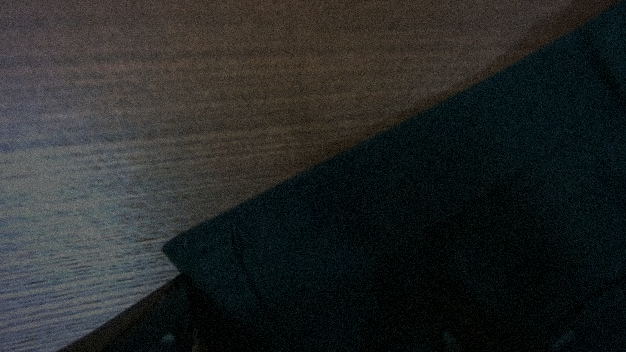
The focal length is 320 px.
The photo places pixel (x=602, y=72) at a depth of 133 millimeters.
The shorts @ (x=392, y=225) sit 112 millimeters from the camera.
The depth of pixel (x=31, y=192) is 96 millimeters.
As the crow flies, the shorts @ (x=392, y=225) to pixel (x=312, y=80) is 59 millimeters.
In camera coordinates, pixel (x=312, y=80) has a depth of 116 millimeters.
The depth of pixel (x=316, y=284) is 103 millimeters.
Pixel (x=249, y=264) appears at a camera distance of 100 millimeters.
